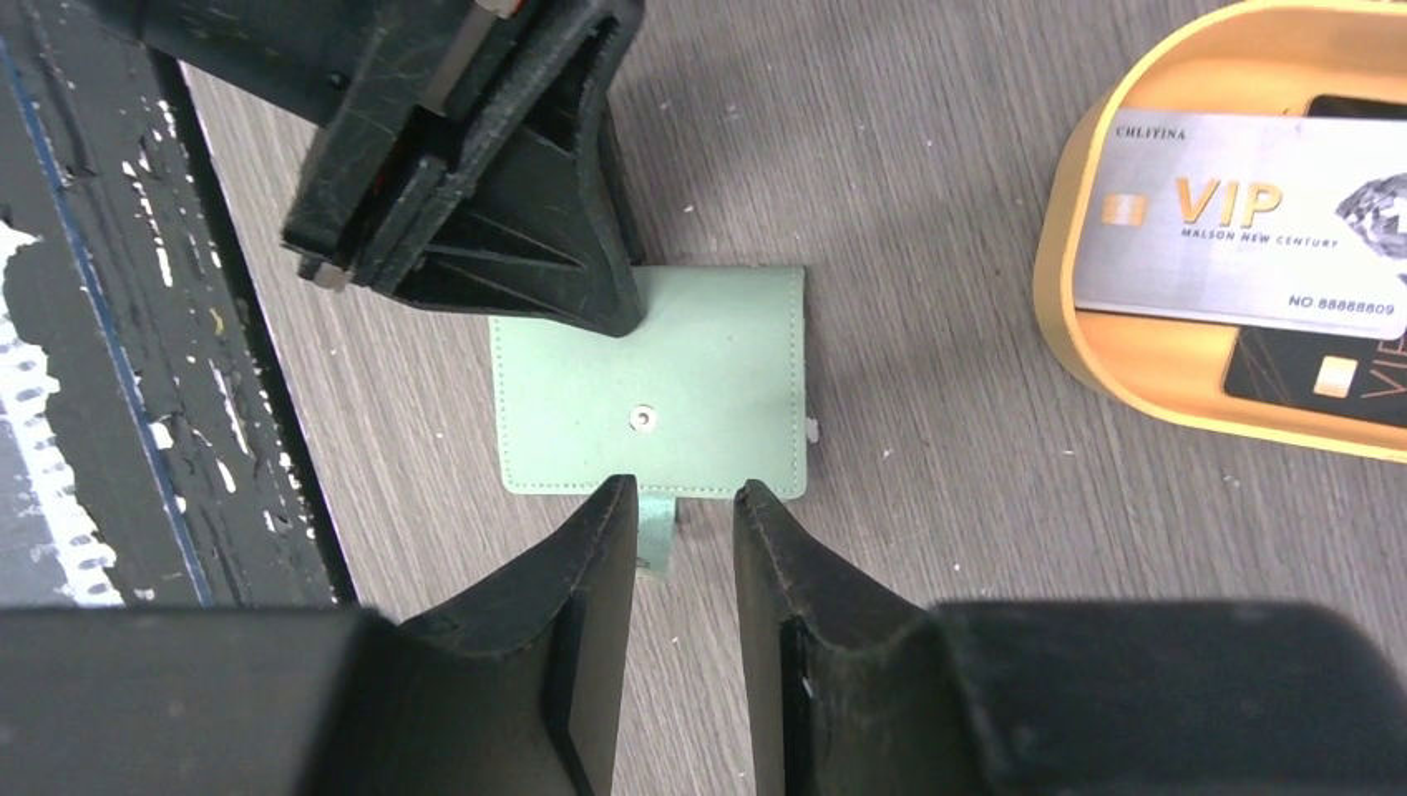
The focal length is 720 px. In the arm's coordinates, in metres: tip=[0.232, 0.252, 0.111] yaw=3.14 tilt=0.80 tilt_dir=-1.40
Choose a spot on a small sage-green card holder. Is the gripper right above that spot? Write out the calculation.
Small sage-green card holder: at (666, 405)
Going straight down, the gripper lands at: (729, 439)
Offset right in the image ≈ -0.021 m
Offset up in the image ≈ 0.010 m
Image right, in the arm's axes = (cos(yaw), sin(yaw)) = (cos(3.14), sin(3.14)) = (-1.000, 0.002)
Image up, in the arm's axes = (-sin(yaw), cos(yaw)) = (-0.002, -1.000)
Move = offset right × image right + offset up × image up = -0.021 × (-1.000, 0.002) + 0.010 × (-0.002, -1.000) = (0.021, -0.010) m
Target = tip + move = (0.232, 0.252) + (0.021, -0.010) = (0.253, 0.242) m
Length of the move = √(0.021² + (-0.010)²) = 0.023 m
Lined up (within 0.02 m)? 0.023 ≥ 0.02, so no
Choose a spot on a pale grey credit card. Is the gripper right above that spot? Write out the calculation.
Pale grey credit card: at (1248, 206)
Going straight down, the gripper lands at: (729, 439)
Offset right in the image ≈ 0.145 m
Offset up in the image ≈ 0.068 m
Image right, in the arm's axes = (cos(yaw), sin(yaw)) = (cos(3.14), sin(3.14)) = (-1.000, 0.002)
Image up, in the arm's axes = (-sin(yaw), cos(yaw)) = (-0.002, -1.000)
Move = offset right × image right + offset up × image up = 0.145 × (-1.000, 0.002) + 0.068 × (-0.002, -1.000) = (-0.145, -0.068) m
Target = tip + move = (0.232, 0.252) + (-0.145, -0.068) = (0.087, 0.184) m
Length of the move = √((-0.145)² + (-0.068)²) = 0.160 m
Lined up (within 0.02 m)? 0.160 ≥ 0.02, so no
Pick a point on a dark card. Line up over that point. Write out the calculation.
Dark card: at (1331, 373)
Going straight down, the gripper lands at: (729, 439)
Offset right in the image ≈ 0.172 m
Offset up in the image ≈ 0.022 m
Image right, in the arm's axes = (cos(yaw), sin(yaw)) = (cos(3.14), sin(3.14)) = (-1.000, 0.002)
Image up, in the arm's axes = (-sin(yaw), cos(yaw)) = (-0.002, -1.000)
Move = offset right × image right + offset up × image up = 0.172 × (-1.000, 0.002) + 0.022 × (-0.002, -1.000) = (-0.172, -0.022) m
Target = tip + move = (0.232, 0.252) + (-0.172, -0.022) = (0.060, 0.230) m
Length of the move = √((-0.172)² + (-0.022)²) = 0.173 m
Lined up to begin with (within 0.02 m)? 0.173 ≥ 0.02, so no
